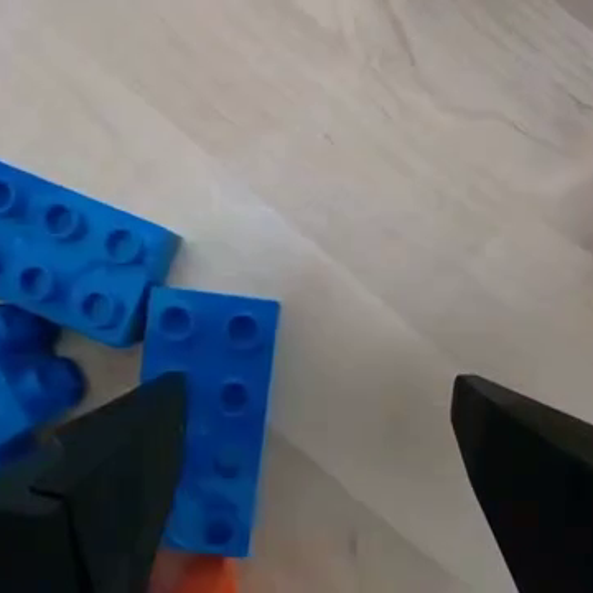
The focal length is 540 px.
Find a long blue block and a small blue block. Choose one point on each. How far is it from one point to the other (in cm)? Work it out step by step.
Long blue block: pixel (38, 256), depth ≈ 13.3 cm
Small blue block: pixel (218, 410), depth ≈ 12.8 cm
Difference in the image plane ≈ 5.9 cm
Depth difference = 13.3 - 12.8 = 0.5 cm
Total distance = sqrt(difference in the image plane^2 + depth difference^2) = sqrt(5.9^2 + 0.5^2) = 5.9 cm
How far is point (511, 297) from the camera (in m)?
0.150
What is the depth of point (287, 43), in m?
0.150
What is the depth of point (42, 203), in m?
0.133
